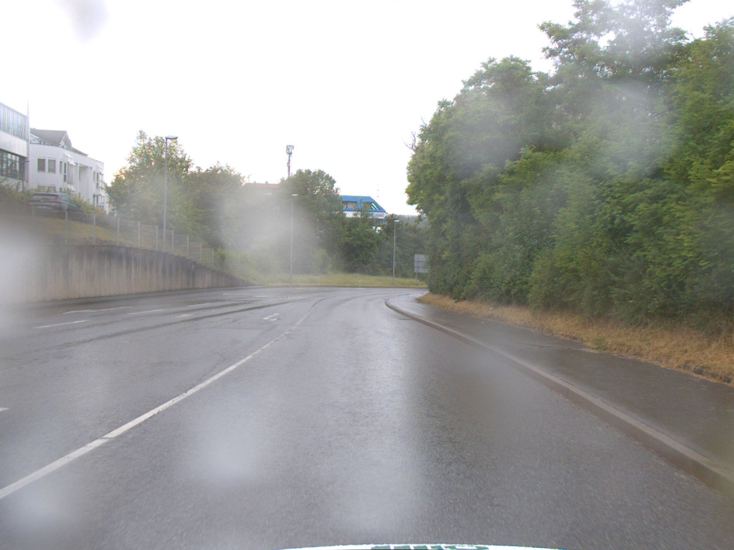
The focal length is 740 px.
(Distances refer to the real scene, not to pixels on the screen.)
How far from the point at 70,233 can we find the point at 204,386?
21.6 metres

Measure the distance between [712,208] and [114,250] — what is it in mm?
27187

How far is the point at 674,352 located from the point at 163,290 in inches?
1249

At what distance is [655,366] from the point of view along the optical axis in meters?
11.6

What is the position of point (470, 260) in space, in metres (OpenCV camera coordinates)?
(4.69, -0.62, 33.28)

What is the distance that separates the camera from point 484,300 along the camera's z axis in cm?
3031

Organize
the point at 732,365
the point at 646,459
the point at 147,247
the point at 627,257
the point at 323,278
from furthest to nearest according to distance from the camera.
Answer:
the point at 323,278 → the point at 147,247 → the point at 627,257 → the point at 732,365 → the point at 646,459

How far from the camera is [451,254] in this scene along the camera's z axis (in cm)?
3900

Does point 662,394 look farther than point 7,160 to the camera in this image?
No

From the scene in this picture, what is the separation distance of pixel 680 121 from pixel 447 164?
22.6 meters

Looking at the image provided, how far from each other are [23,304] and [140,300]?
8561mm

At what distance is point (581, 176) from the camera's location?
2052cm

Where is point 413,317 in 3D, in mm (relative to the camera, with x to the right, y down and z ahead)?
(1722, 1499, 27366)

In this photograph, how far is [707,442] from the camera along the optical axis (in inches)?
247

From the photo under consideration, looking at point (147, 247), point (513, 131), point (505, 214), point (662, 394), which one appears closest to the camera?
point (662, 394)

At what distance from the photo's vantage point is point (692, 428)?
6.71 m

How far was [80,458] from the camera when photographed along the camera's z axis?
626 cm

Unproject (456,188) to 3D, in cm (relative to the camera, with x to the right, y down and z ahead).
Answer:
(434, -400, 3584)

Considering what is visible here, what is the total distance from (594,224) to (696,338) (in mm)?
5850

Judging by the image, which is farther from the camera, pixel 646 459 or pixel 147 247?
pixel 147 247

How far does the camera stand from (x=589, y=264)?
17216 mm

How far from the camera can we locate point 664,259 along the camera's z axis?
14.1 meters

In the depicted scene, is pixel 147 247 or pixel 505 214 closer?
pixel 505 214
